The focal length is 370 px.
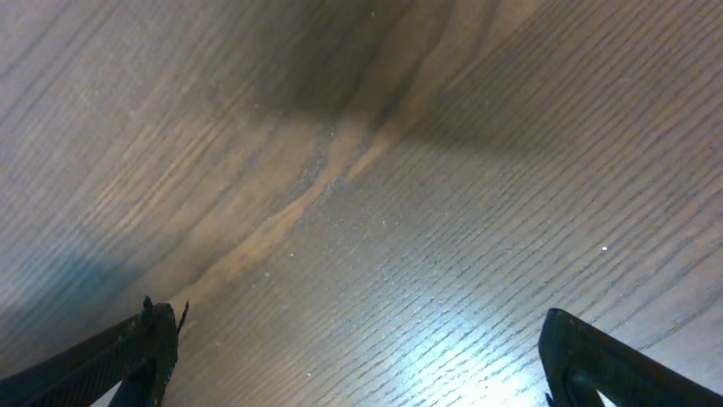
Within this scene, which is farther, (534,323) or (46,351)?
(46,351)

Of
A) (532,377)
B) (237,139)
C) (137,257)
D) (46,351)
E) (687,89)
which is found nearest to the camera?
(687,89)

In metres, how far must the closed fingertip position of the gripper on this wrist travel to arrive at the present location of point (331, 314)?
0.131

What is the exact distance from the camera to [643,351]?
184mm

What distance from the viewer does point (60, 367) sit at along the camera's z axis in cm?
6.2

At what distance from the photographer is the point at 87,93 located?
0.250 meters

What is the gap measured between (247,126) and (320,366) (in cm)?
15.4

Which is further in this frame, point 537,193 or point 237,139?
point 237,139

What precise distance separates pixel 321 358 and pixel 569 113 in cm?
19.6

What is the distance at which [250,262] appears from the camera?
0.757 ft

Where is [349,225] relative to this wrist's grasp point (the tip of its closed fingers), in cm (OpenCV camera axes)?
(-0.5, -2.1, 11.9)

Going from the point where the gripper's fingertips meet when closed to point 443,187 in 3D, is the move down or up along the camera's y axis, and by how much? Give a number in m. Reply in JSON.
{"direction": "up", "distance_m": 0.043}

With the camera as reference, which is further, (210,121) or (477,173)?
(210,121)

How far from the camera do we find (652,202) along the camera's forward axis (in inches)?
7.02

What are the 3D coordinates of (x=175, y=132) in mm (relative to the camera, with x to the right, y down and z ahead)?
(-118, -45, 236)

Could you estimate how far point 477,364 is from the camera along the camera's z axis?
0.203 m

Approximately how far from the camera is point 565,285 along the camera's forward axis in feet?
0.624

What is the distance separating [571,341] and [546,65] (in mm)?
151

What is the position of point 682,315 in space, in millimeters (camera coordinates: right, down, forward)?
(160, 56, 179)

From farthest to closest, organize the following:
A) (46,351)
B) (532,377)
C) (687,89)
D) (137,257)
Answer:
(46,351), (137,257), (532,377), (687,89)

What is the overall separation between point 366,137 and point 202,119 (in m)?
0.107

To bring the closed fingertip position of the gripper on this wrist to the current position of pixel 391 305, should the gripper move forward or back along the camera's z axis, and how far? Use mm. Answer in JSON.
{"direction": "forward", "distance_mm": 117}

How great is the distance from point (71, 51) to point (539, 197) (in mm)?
315

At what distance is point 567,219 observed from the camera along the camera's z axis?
0.188 meters

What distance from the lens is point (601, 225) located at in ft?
0.604

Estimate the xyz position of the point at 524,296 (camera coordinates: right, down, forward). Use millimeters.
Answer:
(89, 51, 195)

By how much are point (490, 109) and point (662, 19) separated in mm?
85
